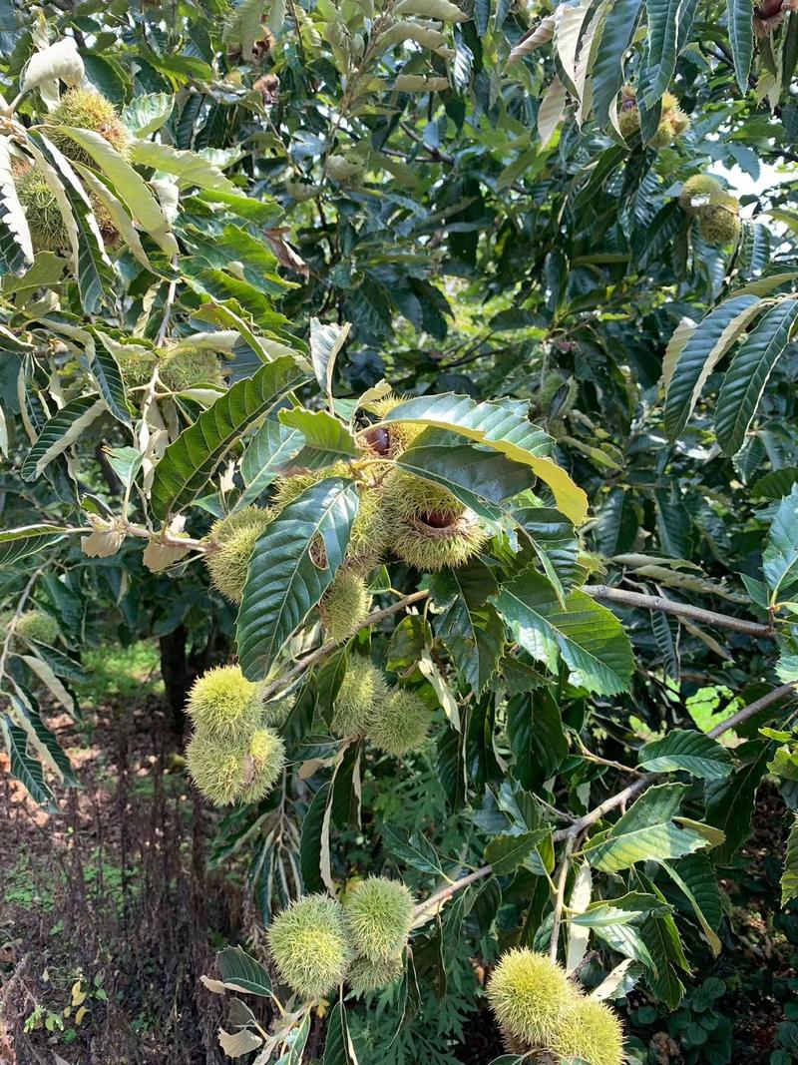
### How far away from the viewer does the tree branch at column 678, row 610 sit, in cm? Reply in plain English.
Seen from the camera, the tree branch at column 678, row 610 lies at a depth of 91.5 centimeters.

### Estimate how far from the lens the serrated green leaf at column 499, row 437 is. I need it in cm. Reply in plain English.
The distance from the camera to the serrated green leaf at column 499, row 437 is 65.9 centimeters.

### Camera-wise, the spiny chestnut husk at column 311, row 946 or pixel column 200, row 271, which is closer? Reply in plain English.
Of the spiny chestnut husk at column 311, row 946 and pixel column 200, row 271, the one in front from the camera's view is the spiny chestnut husk at column 311, row 946.

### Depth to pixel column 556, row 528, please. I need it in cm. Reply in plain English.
The camera is separated from pixel column 556, row 528 by 72.7 centimeters.

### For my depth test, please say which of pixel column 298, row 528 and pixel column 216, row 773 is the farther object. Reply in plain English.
Measured from the camera, the farther of pixel column 298, row 528 and pixel column 216, row 773 is pixel column 216, row 773.

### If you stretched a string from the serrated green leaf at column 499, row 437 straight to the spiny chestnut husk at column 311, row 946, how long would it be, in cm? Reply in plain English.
The segment joining the serrated green leaf at column 499, row 437 and the spiny chestnut husk at column 311, row 946 has a length of 42.9 centimeters.

